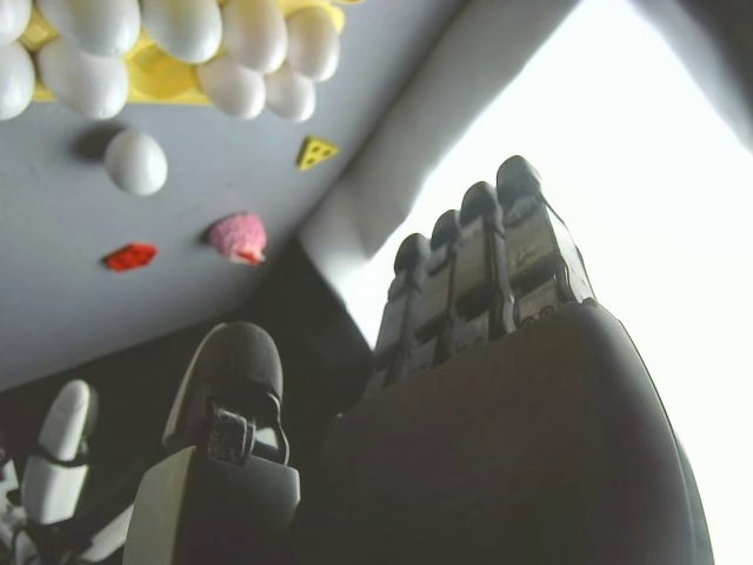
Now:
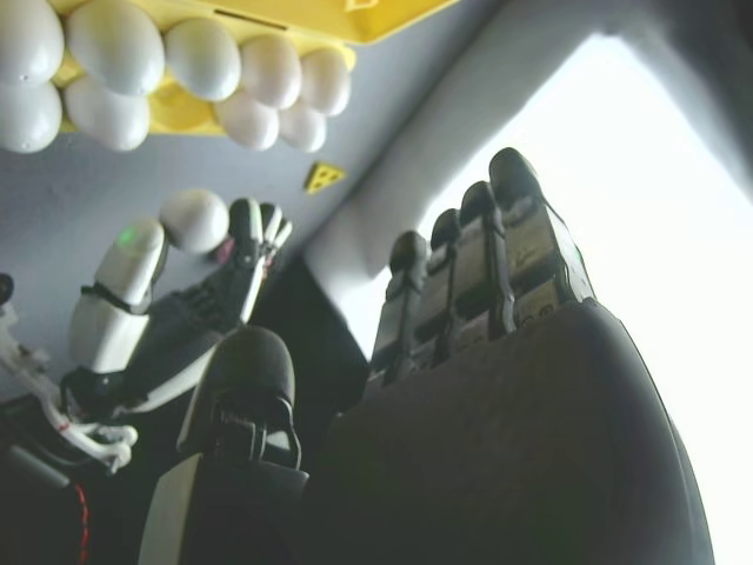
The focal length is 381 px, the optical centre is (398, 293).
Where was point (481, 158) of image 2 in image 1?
[477, 129]
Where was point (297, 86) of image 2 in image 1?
[282, 48]
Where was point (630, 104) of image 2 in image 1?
[632, 64]
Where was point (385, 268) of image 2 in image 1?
[382, 252]
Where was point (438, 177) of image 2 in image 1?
[434, 149]
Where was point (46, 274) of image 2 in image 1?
[34, 258]
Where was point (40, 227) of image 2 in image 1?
[23, 208]
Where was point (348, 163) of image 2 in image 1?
[341, 137]
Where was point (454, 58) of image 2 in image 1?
[448, 22]
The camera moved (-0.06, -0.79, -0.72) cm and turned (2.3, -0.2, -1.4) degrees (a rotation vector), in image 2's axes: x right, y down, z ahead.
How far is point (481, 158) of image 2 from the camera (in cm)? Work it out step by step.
Same point in image 1: (477, 129)
Lens distortion: small
Corrected for the turn = (477, 129) rotated by (-2.3, 0.2, 1.4) degrees = (481, 149)
Shift in y = 149 - 158 = -9 px, too small to triangulate
Estimated depth ≈ 39.3 cm
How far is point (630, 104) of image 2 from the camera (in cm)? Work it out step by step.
Same point in image 1: (632, 64)
Lens distortion: small
Corrected for the turn = (632, 64) rotated by (-2.3, 0.2, 1.4) degrees = (634, 89)
Shift in y = 89 - 104 = -15 px
Pixels from centre = 89 - 293 = -204 px
Depth = (focal length · move down - pixels from centre · move ahead) / shift = (381 · (-0.79) - (-204) · (-0.72)) / (-15) = (-300.99 - 146.88) / (-15) = -447.87 / (-15) = 29.9 cm
